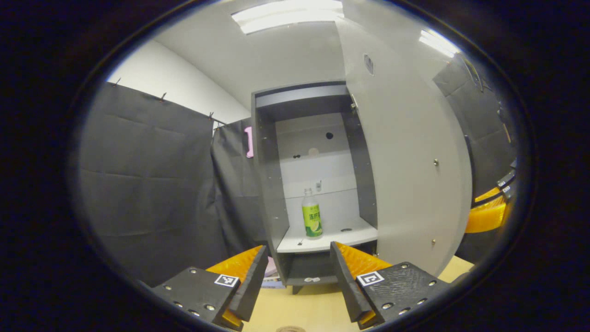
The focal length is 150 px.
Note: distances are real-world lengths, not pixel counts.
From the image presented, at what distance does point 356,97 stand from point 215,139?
130.7 cm

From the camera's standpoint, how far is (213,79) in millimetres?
1826

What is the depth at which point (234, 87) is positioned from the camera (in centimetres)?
225.3

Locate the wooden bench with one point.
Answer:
(313, 308)

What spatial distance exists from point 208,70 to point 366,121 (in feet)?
8.25

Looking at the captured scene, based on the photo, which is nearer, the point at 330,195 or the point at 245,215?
the point at 330,195

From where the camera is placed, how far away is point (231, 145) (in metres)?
1.26

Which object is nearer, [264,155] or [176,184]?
[264,155]

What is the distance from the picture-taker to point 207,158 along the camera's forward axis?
116.5 centimetres

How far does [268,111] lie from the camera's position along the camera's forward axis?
0.59m

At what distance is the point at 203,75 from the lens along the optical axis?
1563mm

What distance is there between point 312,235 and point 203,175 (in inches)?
40.97

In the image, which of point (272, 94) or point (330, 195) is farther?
point (330, 195)

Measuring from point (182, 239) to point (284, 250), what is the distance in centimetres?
83.1

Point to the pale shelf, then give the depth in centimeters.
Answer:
(332, 237), 51.3 centimeters

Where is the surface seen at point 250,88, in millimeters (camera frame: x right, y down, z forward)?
(-853, -1782, 2408)

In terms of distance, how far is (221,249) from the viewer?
37.79 inches

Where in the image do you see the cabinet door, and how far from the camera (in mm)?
[410, 175], 250 mm

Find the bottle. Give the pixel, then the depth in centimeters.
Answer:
(312, 213), 52.0 centimeters

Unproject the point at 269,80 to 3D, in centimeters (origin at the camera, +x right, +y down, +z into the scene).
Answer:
(-45.5, -184.1, 224.7)

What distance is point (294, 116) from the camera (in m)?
0.75
